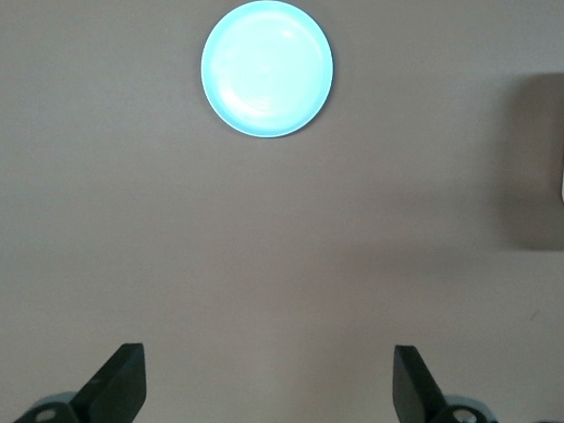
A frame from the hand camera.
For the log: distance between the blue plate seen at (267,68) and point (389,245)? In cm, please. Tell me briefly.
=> Close to 31.7cm.
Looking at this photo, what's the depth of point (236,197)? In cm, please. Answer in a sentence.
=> The depth is 64.1cm.
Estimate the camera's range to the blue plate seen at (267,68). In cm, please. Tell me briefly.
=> 60.1cm or so.
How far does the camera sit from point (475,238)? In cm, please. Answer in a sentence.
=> I'd estimate 62.5cm.
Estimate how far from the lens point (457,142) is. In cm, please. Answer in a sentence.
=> It's about 60.4cm away.
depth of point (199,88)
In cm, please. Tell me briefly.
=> About 61.9cm from the camera.
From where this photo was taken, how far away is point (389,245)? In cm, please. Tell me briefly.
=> About 63.7cm from the camera.
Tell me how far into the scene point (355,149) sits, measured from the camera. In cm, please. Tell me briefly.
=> Estimated at 61.7cm.
